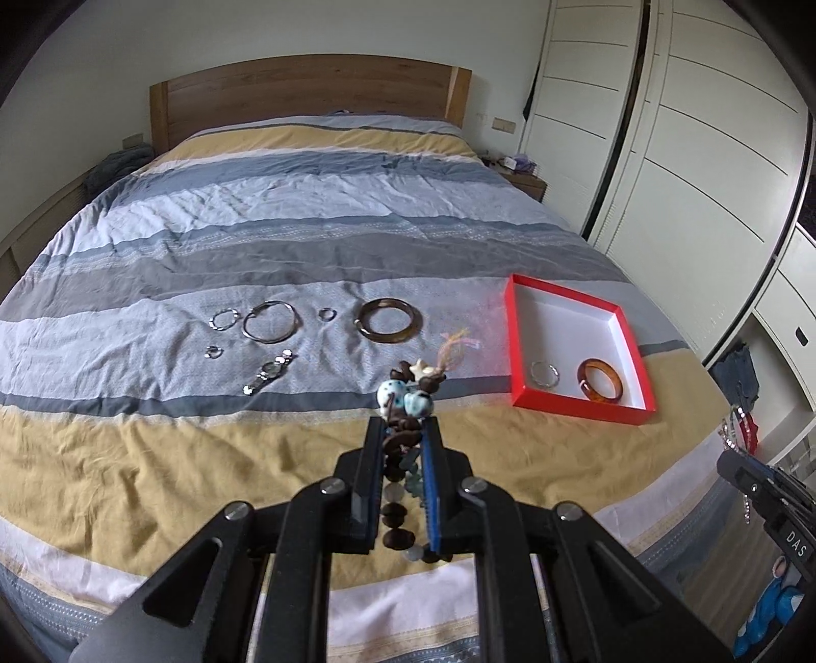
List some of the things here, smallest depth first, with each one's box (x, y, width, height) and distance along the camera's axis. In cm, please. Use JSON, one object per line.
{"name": "dark brown bangle", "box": [577, 358, 47, 46], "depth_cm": 34.3}
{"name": "dark brown bangle", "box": [354, 298, 68, 45], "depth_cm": 38.7}
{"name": "red box", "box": [505, 274, 151, 151], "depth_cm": 42.9}
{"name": "wooden nightstand", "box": [490, 164, 57, 38], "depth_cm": 160.3}

